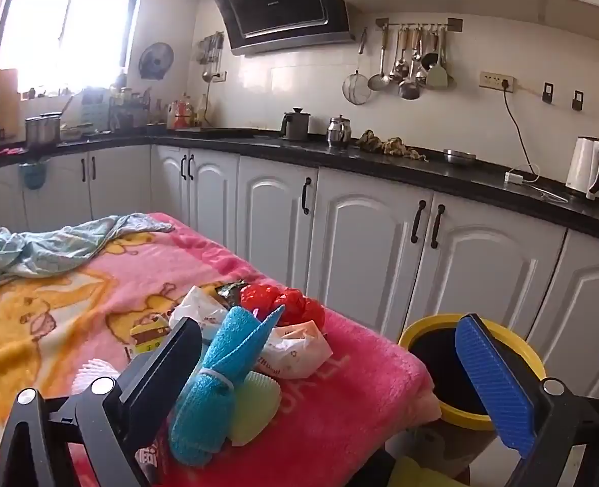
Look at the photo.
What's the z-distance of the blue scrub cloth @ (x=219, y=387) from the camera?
Its depth is about 22.7 cm.
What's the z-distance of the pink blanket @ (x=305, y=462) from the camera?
Its depth is about 22.5 cm.
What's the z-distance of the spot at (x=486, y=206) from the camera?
Its depth is about 71.2 cm.
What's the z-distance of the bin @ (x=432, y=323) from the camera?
Its depth is about 53.4 cm.
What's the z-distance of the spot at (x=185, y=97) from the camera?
Its depth is about 210.0 cm.
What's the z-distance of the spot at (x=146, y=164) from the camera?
Its depth is about 170.5 cm.
